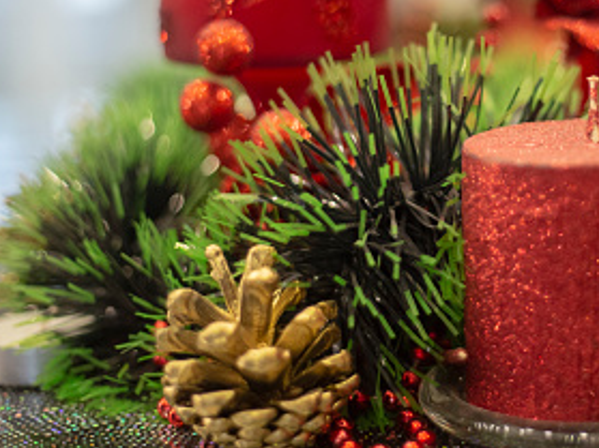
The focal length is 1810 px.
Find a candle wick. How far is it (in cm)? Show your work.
Location: (593, 112)
Edges: (591, 78), (593, 142)
Size in pixels = sqrt((593 - 591)^2 + (142 - 78)^2) = 64 px
Actual size: about 1.8 cm
Depth = focal length * actual size / size in pixels = 1810 * 1.8 / 64 = 50.9 cm
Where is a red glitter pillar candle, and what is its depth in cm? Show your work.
Location: (582, 271)
Edges: (576, 121), (589, 421)
Size in pixels = sqrt((589 - 576)^2 + (421 - 121)^2) = 300 px
Actual size: about 8.1 cm
Depth = focal length * actual size / size in pixels = 1810 * 8.1 / 300 = 48.9 cm
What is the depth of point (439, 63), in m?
0.566
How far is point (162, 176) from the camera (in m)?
0.600
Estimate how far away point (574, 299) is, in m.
0.483
